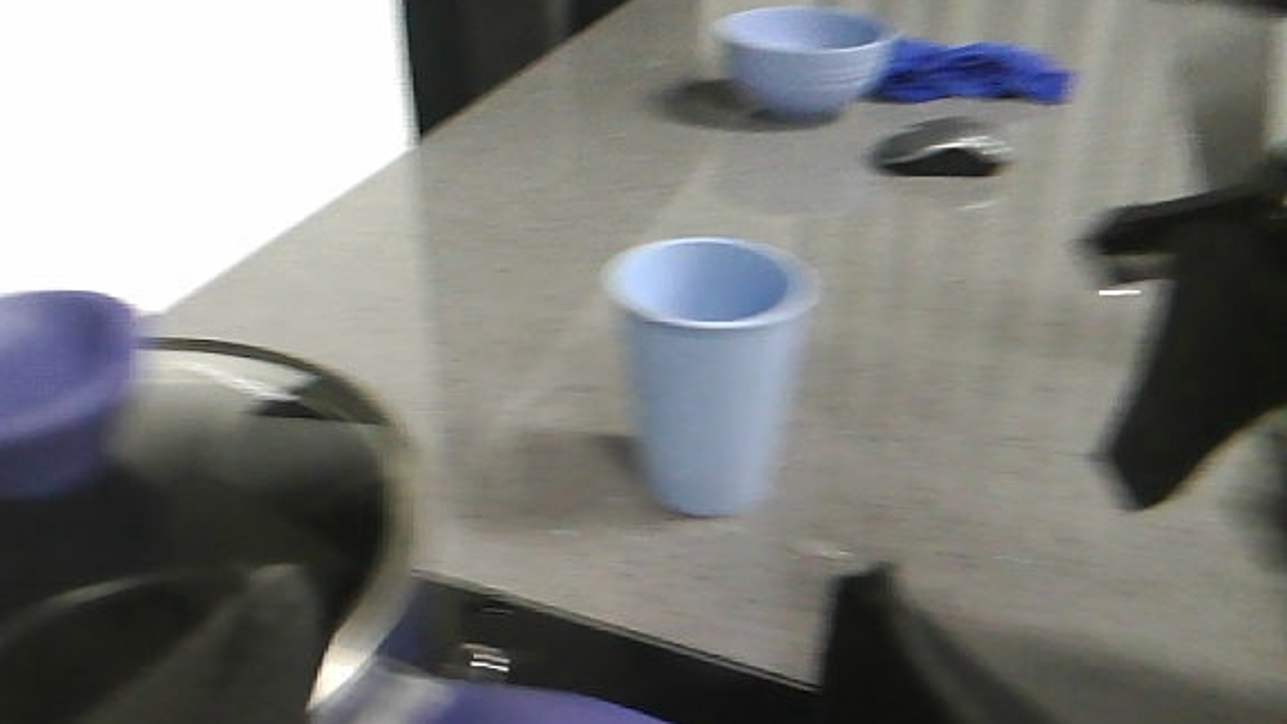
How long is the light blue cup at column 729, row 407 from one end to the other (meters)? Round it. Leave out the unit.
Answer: 0.12
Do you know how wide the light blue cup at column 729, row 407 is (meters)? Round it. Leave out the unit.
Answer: 0.07
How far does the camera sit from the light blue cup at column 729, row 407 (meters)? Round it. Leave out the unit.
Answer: 0.45
